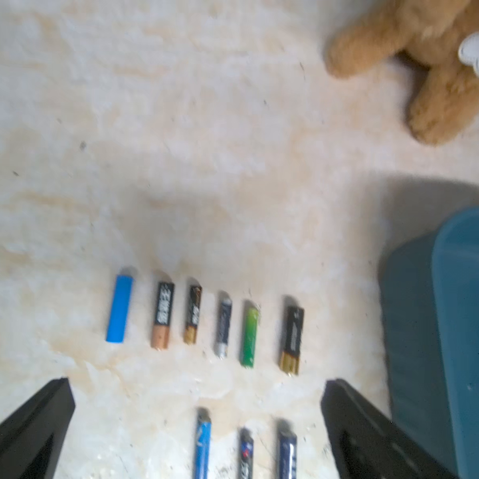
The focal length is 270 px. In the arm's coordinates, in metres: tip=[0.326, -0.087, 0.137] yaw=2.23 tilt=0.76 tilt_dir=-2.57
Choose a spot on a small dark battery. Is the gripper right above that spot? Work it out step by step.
Small dark battery: pixel (159, 343)
Spot straight below the gripper: (192, 353)
Offset right in the picture ≈ -0.025 m
Offset up in the picture ≈ 0.009 m
Picture right, in the arm's axes = (cos(yaw), sin(yaw)) = (cos(2.23), sin(2.23)) = (-0.612, 0.790)
Picture up, in the arm's axes = (-sin(yaw), cos(yaw)) = (-0.790, -0.612)
Move = offset right · picture right + offset up · picture up = -0.025 · (-0.612, 0.790) + 0.009 · (-0.790, -0.612) = (0.008, -0.025) m
Target = tip + move = (0.326, -0.087) + (0.008, -0.025) = (0.334, -0.112) m
Length of the move = √(0.008² + (-0.025)²) = 0.026 m
Lined up (within 0.02 m)? 0.026 ≥ 0.02, so no
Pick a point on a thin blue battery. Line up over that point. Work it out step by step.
Thin blue battery: pixel (119, 311)
Spot straight below the gripper: (192, 353)
Offset right in the picture ≈ -0.055 m
Offset up in the picture ≈ 0.030 m
Picture right, in the arm's axes = (cos(yaw), sin(yaw)) = (cos(2.23), sin(2.23)) = (-0.612, 0.790)
Picture up, in the arm's axes = (-sin(yaw), cos(yaw)) = (-0.790, -0.612)
Move = offset right · picture right + offset up · picture up = -0.055 · (-0.612, 0.790) + 0.030 · (-0.790, -0.612) = (0.010, -0.062) m
Target = tip + move = (0.326, -0.087) + (0.010, -0.062) = (0.336, -0.149) m
Length of the move = √(0.010² + (-0.062)²) = 0.063 m
Lined up to begin with (within 0.02 m)? 0.063 ≥ 0.02, so no
